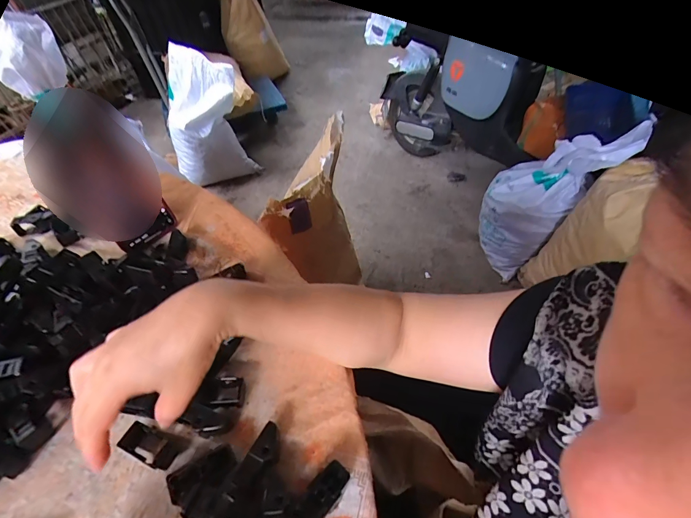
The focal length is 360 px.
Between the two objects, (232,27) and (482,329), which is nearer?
(482,329)

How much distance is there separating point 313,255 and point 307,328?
0.570 meters

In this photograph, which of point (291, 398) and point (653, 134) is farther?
point (653, 134)

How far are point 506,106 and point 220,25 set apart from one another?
1621mm

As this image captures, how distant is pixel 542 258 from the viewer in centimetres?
129.5

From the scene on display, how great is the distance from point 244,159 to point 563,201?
3.925 feet

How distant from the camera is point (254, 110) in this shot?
1.393 m

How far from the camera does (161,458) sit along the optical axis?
0.985 feet

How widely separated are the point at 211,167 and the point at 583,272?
4.532 feet

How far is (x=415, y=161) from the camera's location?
166.6 centimetres

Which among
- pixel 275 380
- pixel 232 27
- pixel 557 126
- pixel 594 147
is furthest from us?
pixel 557 126

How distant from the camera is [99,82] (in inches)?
65.31

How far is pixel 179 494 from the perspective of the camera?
0.880ft

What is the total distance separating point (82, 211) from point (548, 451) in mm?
463

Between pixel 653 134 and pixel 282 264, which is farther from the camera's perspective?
pixel 653 134

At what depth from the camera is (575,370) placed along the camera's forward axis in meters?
0.250

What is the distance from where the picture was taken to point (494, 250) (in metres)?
1.372

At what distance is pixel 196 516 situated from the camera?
0.810 feet

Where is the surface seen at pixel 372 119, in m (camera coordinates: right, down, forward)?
(0.107, -0.556, 1.452)

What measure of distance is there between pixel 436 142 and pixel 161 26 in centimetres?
116.1

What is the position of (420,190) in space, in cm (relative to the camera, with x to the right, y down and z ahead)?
(32.8, -29.9, 158.7)

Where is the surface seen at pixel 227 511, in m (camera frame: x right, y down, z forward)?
(-0.079, 0.170, 0.244)

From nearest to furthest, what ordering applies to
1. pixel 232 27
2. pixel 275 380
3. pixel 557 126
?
pixel 275 380, pixel 232 27, pixel 557 126
